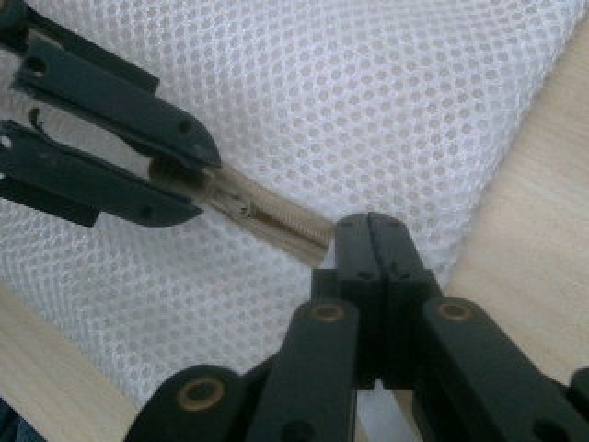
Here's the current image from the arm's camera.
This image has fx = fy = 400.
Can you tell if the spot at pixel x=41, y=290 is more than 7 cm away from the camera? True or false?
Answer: True
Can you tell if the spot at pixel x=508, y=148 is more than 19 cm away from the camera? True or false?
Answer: False
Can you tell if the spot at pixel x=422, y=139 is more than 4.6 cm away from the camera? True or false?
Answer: True
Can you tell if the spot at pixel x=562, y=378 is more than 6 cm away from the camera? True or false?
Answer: True
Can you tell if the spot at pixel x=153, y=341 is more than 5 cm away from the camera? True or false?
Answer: True
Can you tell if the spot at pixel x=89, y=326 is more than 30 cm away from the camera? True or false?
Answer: False
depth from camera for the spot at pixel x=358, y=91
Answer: 11.6 cm
